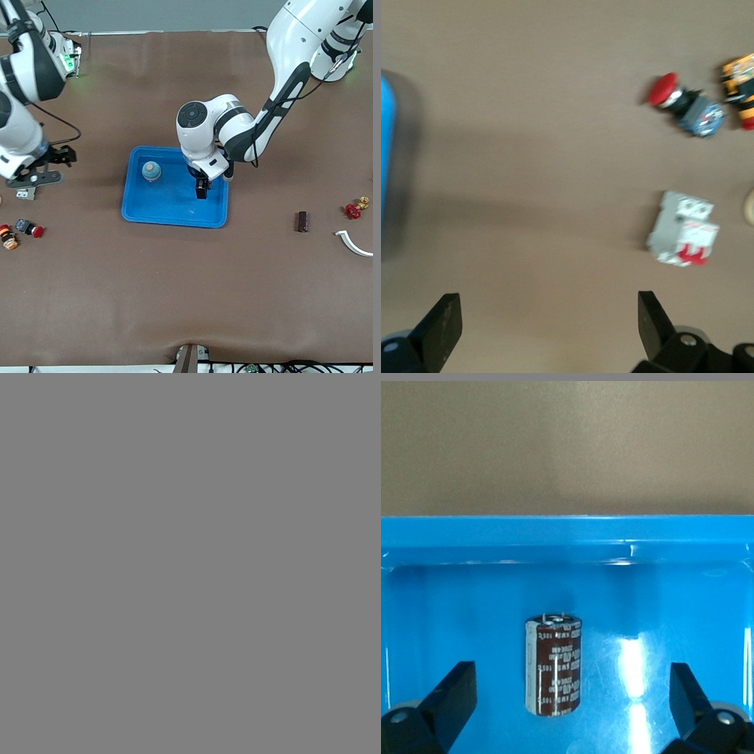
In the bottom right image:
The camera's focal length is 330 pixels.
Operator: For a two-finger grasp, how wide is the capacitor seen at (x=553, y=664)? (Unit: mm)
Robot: 28 millimeters.
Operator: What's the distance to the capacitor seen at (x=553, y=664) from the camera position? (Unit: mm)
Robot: 163 millimeters.
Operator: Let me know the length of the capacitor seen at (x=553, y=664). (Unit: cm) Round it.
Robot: 5 centimeters.
